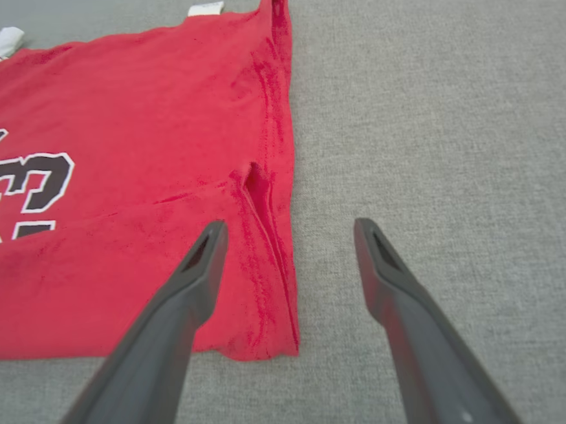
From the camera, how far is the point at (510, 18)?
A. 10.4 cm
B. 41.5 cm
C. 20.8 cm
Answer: C.
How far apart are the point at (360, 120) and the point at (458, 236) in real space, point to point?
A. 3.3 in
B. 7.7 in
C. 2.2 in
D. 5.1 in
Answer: A.
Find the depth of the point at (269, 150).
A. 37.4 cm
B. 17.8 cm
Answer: B.
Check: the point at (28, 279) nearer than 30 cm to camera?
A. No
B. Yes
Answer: B.
